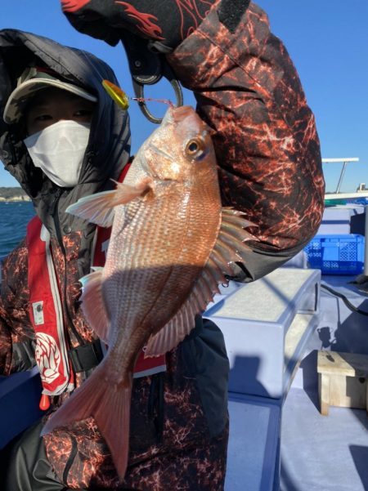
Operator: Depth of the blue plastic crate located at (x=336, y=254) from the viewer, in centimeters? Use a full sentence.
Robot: In this image, the depth of the blue plastic crate located at (x=336, y=254) is roughly 320.9 centimeters.
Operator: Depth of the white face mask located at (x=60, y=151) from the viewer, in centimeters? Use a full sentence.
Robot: In this image, the depth of the white face mask located at (x=60, y=151) is roughly 89.9 centimeters.
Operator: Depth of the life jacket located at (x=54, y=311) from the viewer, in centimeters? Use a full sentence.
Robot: In this image, the depth of the life jacket located at (x=54, y=311) is roughly 91.8 centimeters.
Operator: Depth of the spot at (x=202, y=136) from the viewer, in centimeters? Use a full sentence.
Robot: In this image, the depth of the spot at (x=202, y=136) is roughly 72.8 centimeters.
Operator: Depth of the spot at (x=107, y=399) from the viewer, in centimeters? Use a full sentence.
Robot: In this image, the depth of the spot at (x=107, y=399) is roughly 70.8 centimeters.
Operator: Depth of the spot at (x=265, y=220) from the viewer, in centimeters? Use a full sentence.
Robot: In this image, the depth of the spot at (x=265, y=220) is roughly 76.0 centimeters.
